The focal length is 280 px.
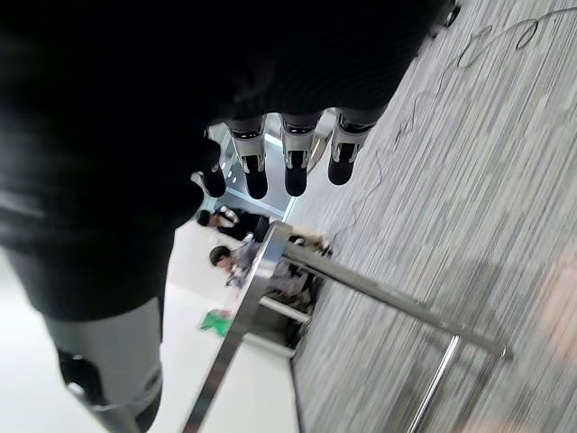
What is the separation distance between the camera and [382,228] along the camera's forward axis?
1.876 m

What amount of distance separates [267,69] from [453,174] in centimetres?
156.6

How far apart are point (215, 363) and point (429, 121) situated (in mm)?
1945

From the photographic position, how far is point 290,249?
692 mm

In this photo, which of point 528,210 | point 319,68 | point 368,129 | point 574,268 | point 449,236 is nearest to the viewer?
point 319,68

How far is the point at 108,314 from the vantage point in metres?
0.067

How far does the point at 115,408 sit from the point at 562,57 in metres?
1.531

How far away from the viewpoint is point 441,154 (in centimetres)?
153.6

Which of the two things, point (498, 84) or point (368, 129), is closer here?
point (368, 129)

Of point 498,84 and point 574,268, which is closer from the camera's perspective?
point 574,268

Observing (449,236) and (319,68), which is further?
(449,236)

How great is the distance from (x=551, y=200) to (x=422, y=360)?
2.201 feet

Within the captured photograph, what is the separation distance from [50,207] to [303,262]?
672 mm

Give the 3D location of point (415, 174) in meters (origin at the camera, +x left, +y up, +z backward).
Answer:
(-0.860, 0.344, -1.745)

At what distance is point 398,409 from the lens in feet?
3.599

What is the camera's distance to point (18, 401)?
115.5 centimetres

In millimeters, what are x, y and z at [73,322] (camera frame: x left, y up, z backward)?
(45, -21, -65)

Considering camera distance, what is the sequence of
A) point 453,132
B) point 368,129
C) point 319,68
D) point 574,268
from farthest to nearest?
1. point 453,132
2. point 574,268
3. point 368,129
4. point 319,68

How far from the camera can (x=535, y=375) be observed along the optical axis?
2.233ft

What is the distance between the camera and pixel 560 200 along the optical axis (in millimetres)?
791

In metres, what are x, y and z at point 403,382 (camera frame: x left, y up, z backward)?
(-0.507, -0.594, -1.126)

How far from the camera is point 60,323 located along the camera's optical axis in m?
0.065

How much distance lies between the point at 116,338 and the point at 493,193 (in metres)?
1.305
